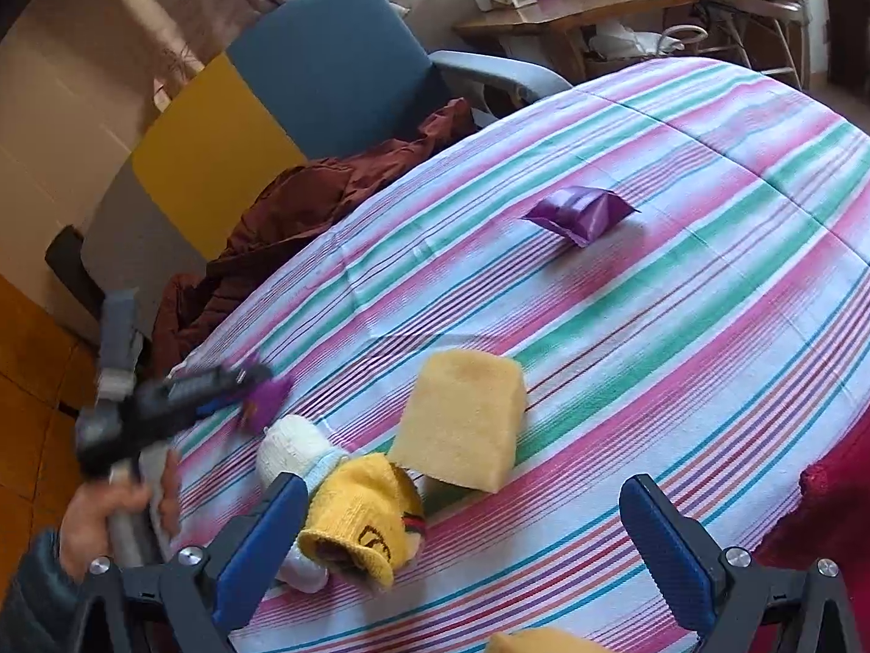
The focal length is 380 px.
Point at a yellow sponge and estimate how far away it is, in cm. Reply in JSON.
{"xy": [465, 417], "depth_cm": 16.9}
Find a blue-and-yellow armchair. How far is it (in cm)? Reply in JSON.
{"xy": [319, 79], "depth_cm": 61.4}
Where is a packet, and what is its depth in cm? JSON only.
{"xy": [267, 396], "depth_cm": 28.6}
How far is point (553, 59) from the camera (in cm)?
62.8
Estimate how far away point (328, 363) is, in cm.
28.5
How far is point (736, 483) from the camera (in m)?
0.132
